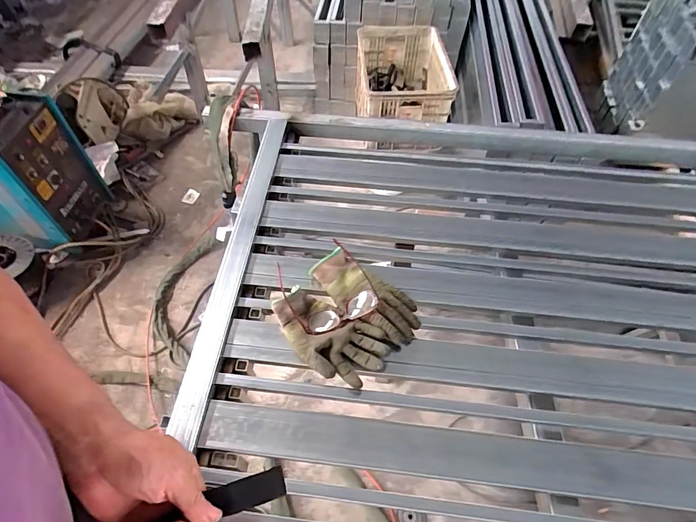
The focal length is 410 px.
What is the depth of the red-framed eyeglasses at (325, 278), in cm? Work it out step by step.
Edge pixels: (282, 332), (364, 271)
Physical size ~ 19.8 cm
Size in pixels = sqrt((364 - 282)**2 + (332 - 271)**2) = 102 px
Depth = focal length * physical size / size in pixels = 410 * 19.8 / 102 = 79.6 cm
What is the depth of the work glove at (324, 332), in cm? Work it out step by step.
Edge pixels: (271, 293), (383, 368)
Physical size ~ 25.0 cm
Size in pixels = sqrt((383 - 271)**2 + (368 - 293)**2) = 135 px
Depth = focal length * physical size / size in pixels = 410 * 25.0 / 135 = 75.9 cm
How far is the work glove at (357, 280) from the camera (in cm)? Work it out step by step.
Edge pixels: (314, 264), (414, 337)
Physical size ~ 24.1 cm
Size in pixels = sqrt((414 - 314)**2 + (337 - 264)**2) = 124 px
Depth = focal length * physical size / size in pixels = 410 * 24.1 / 124 = 79.7 cm
